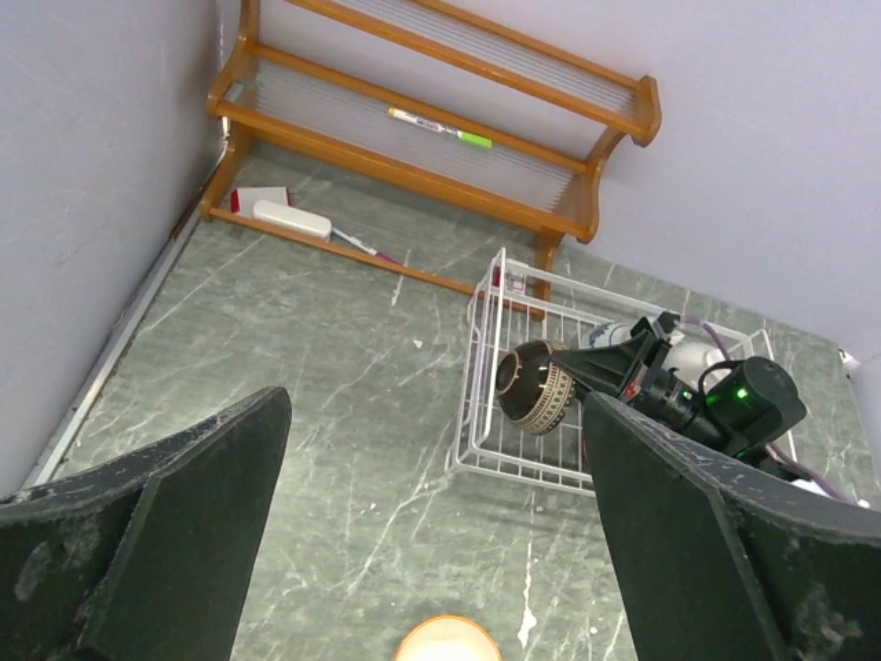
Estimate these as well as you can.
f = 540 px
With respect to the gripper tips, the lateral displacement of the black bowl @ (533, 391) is 0.097 m to the right.
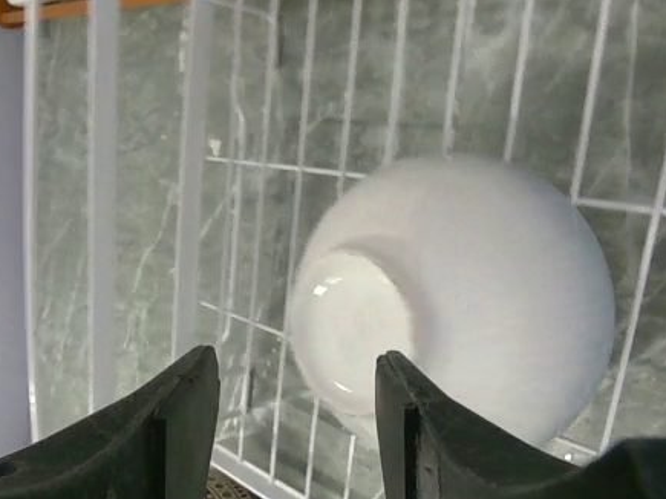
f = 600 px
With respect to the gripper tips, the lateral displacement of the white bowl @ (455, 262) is 0.042 m to the right.
